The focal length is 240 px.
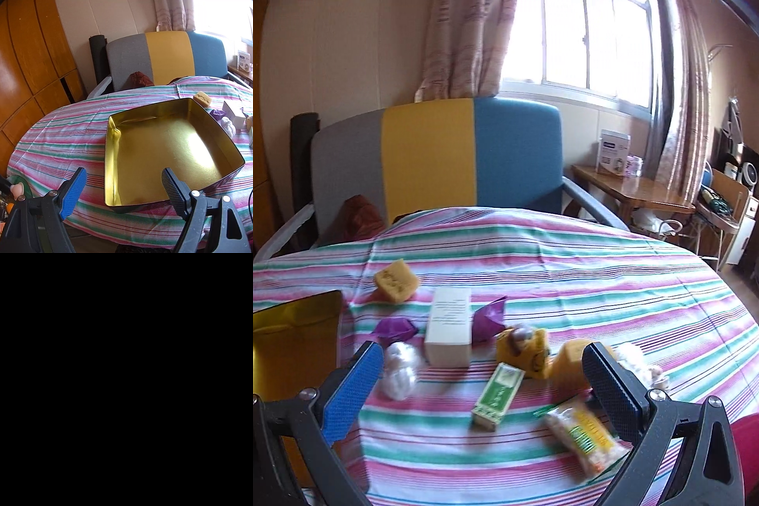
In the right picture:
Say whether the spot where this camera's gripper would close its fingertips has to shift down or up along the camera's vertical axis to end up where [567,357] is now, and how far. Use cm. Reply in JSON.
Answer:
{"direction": "down", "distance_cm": 6.1}

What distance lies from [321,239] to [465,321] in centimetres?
103.3

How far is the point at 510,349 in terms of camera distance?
0.859ft

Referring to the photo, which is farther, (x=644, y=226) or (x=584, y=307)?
(x=644, y=226)

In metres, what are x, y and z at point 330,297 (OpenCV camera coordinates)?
(-0.263, 0.062, 0.285)

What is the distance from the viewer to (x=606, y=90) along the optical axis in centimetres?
116.4

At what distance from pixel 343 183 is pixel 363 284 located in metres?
0.717

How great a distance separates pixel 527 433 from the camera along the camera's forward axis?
0.202 m

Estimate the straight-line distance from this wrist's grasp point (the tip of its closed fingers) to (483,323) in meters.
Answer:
0.179

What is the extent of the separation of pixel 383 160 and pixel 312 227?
1.631 feet

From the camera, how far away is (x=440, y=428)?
198 millimetres

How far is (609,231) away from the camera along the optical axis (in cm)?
57.8

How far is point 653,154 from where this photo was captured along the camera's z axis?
51.14 inches

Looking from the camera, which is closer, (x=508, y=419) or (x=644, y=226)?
(x=508, y=419)

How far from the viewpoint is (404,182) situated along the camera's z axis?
2.895 feet

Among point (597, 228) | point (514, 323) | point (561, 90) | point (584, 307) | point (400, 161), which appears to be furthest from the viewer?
point (561, 90)

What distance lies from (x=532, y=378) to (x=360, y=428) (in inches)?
8.53

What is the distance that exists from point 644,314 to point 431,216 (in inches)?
19.54

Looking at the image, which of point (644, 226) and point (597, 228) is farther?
point (644, 226)

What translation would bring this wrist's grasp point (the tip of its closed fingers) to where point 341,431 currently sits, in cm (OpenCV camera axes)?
(-4.7, 1.7, -7.3)

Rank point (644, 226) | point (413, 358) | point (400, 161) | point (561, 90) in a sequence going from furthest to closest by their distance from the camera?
point (561, 90)
point (644, 226)
point (400, 161)
point (413, 358)

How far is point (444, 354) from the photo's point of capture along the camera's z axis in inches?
9.90

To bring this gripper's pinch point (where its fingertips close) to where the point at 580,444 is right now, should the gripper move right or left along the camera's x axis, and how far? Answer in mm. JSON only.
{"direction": "right", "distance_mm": 91}

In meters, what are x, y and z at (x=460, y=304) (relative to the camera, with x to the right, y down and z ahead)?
(-0.057, 0.065, 0.296)

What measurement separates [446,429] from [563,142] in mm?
1379

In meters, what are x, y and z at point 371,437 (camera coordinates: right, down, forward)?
(-0.139, 0.196, 0.168)

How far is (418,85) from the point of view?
3.006 ft
